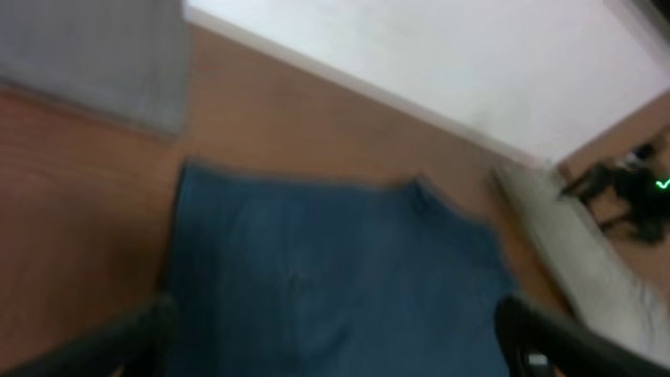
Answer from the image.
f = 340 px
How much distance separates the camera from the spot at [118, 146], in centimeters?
approx. 32 cm
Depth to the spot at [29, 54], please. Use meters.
approx. 0.29 m
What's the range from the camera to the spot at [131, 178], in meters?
approx. 0.31 m
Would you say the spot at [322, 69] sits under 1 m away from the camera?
yes
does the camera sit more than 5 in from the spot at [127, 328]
no
